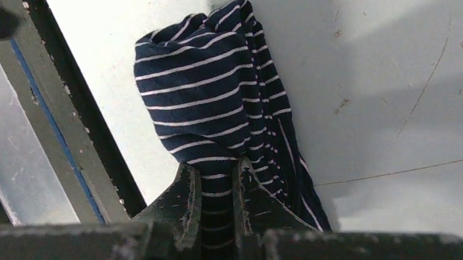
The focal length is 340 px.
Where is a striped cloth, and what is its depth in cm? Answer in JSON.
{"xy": [211, 89], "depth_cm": 12.2}
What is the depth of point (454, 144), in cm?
10.6
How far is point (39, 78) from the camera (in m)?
0.310
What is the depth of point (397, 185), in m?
0.124
